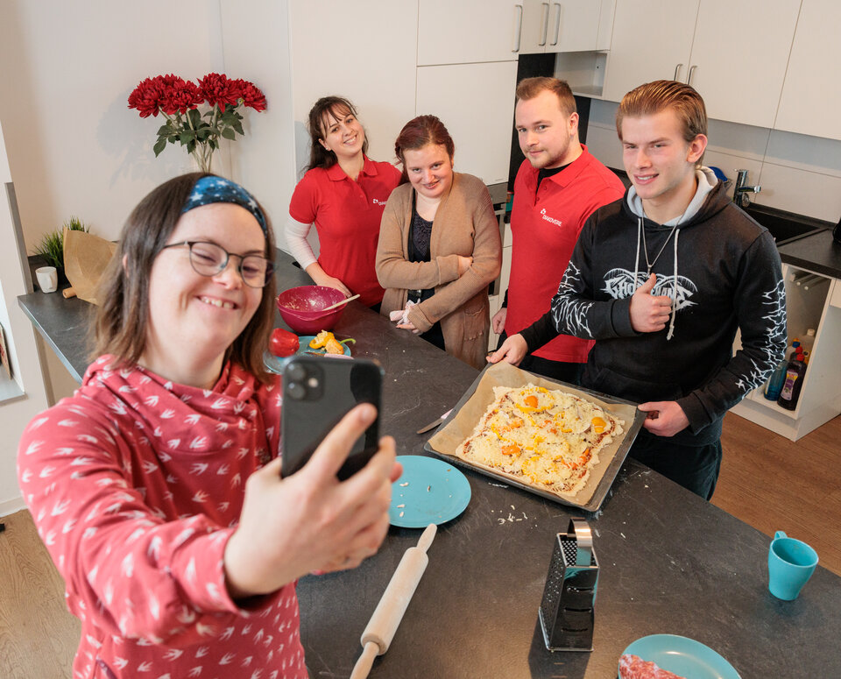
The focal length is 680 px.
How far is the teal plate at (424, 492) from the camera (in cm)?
144.2
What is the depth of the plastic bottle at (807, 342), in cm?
324.8
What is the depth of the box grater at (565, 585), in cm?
110.1
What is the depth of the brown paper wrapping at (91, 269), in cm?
240.6
